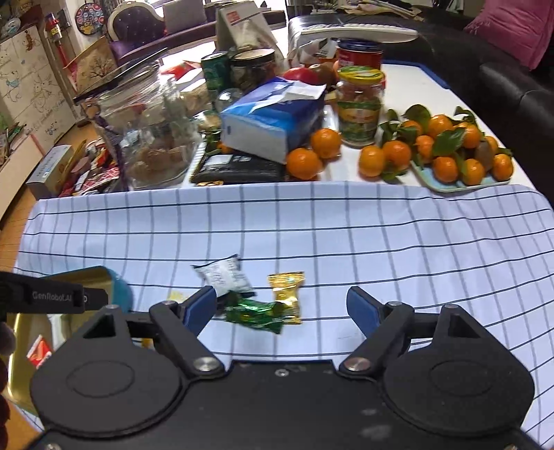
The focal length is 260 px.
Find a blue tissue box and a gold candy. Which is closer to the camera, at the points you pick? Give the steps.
Blue tissue box: at (268, 132), depth ≈ 30.6 cm
Gold candy: at (285, 285), depth ≈ 24.6 cm
Depths: 24.6 < 30.6
Answer: gold candy
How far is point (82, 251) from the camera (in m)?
0.296
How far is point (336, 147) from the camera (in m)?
0.321
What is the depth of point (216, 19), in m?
0.386
